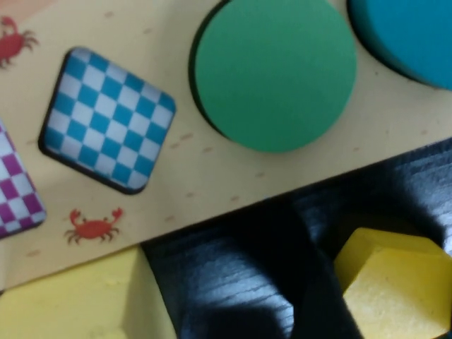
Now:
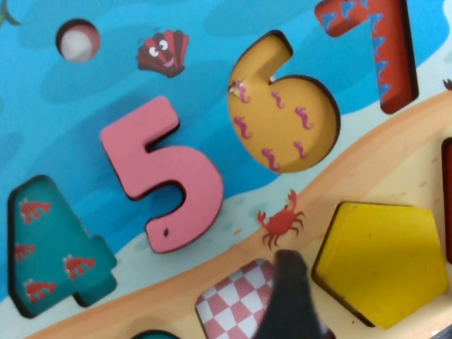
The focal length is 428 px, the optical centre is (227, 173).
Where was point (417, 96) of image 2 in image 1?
out of view
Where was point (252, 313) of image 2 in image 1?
out of view
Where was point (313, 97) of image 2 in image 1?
out of view
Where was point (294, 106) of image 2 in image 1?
out of view
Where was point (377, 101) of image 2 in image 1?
out of view
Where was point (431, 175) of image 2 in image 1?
out of view
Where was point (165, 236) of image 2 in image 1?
out of view
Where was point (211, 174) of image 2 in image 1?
out of view
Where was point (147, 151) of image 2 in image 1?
out of view
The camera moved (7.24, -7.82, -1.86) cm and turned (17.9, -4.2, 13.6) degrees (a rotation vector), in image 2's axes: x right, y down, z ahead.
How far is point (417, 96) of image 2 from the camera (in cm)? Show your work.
Same point in image 1: out of view, so can't triangulate
Depth by eye ≈ 12.6 cm
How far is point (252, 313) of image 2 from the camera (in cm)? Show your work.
Same point in image 1: out of view, so can't triangulate
Depth by eye ≈ 12.2 cm
